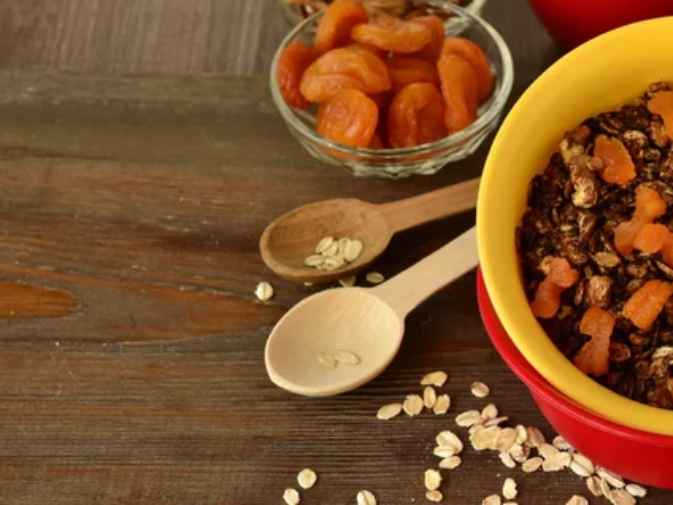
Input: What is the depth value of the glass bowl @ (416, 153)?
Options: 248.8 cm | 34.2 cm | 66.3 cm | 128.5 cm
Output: 66.3 cm
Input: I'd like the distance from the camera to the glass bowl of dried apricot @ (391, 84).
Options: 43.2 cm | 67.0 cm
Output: 67.0 cm
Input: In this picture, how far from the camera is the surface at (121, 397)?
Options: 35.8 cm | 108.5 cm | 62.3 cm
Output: 62.3 cm
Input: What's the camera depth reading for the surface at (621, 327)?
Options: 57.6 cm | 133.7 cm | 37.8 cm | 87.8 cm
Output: 57.6 cm
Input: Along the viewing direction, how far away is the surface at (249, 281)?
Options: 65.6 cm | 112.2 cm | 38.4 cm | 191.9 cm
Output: 65.6 cm
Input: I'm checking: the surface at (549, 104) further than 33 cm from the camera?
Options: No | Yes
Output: Yes
